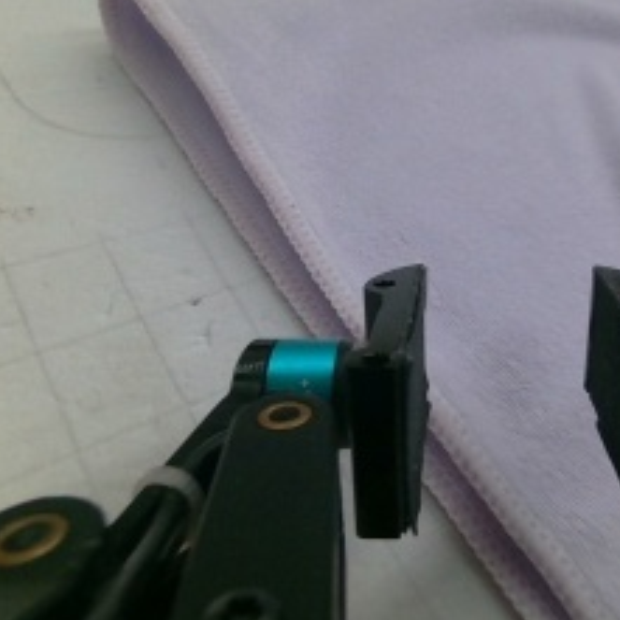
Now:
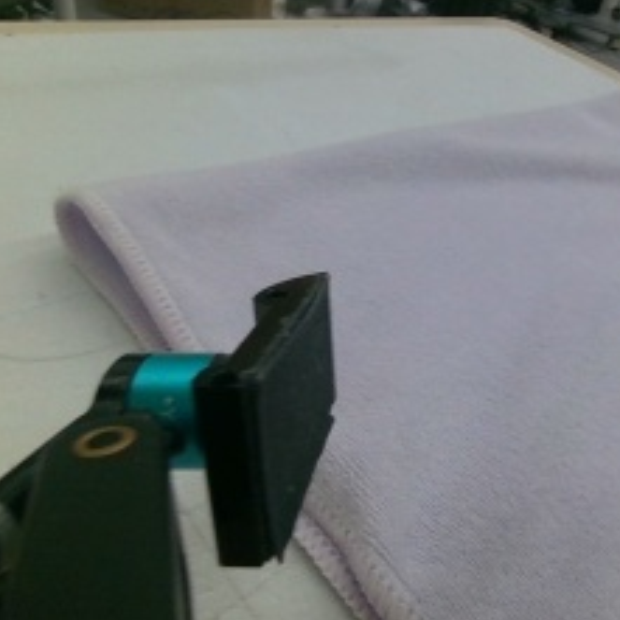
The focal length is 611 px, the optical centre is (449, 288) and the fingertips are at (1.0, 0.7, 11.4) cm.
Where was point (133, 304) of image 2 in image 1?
[192, 116]
